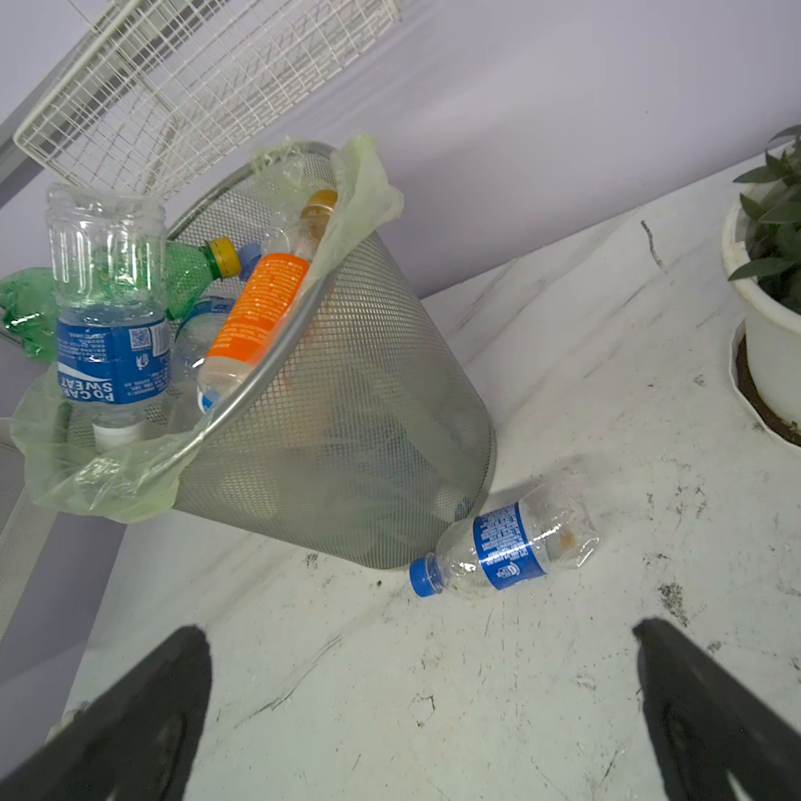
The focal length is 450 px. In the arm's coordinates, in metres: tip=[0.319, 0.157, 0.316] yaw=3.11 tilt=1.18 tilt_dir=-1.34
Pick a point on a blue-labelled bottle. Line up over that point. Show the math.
Blue-labelled bottle: at (106, 229)
Spot straight below the gripper: (651, 709)
Error right in the image: about -0.181 m
Error up in the image: about 0.212 m
Image right, in the arm's axes = (cos(yaw), sin(yaw)) = (cos(3.11), sin(3.11)) = (-1.000, 0.032)
Image up, in the arm's axes = (-sin(yaw), cos(yaw)) = (-0.032, -1.000)
Move = error right * image right + error up * image up = -0.181 * (-1.000, 0.032) + 0.212 * (-0.032, -1.000) = (0.174, -0.218) m
New position = tip + move = (0.319, 0.157) + (0.174, -0.218) = (0.493, -0.061) m
Distance to move = sqrt(0.174^2 + (-0.218)^2) = 0.279 m
Already lined up (within 0.02 m)? 0.279 >= 0.02, so no
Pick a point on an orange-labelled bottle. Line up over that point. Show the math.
Orange-labelled bottle: at (271, 290)
Spot straight below the gripper: (651, 709)
Error right in the image: about -0.108 m
Error up in the image: about 0.184 m
Image right, in the arm's axes = (cos(yaw), sin(yaw)) = (cos(3.11), sin(3.11)) = (-1.000, 0.032)
Image up, in the arm's axes = (-sin(yaw), cos(yaw)) = (-0.032, -1.000)
Move = error right * image right + error up * image up = -0.108 * (-1.000, 0.032) + 0.184 * (-0.032, -1.000) = (0.102, -0.187) m
New position = tip + move = (0.319, 0.157) + (0.102, -0.187) = (0.421, -0.030) m
Distance to move = sqrt(0.102^2 + (-0.187)^2) = 0.213 m
Already lined up (within 0.02 m)? 0.213 >= 0.02, so no
